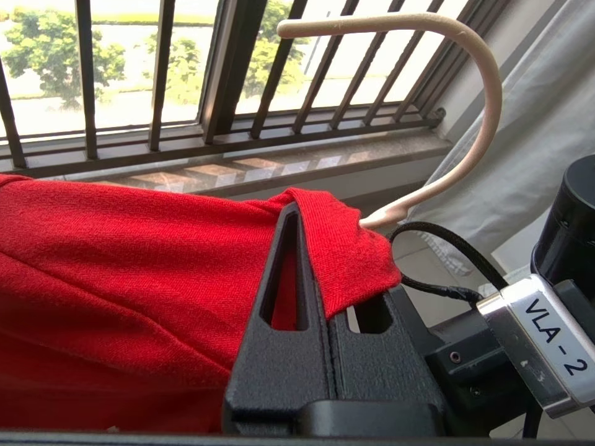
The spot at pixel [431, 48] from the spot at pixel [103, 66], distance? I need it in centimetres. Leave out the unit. 89.4
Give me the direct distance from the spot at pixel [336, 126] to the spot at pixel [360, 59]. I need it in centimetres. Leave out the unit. 19.6
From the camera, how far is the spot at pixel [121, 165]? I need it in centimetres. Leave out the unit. 86.1
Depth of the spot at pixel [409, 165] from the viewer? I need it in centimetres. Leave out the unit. 142.9
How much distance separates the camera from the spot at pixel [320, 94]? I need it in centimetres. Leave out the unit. 111.2
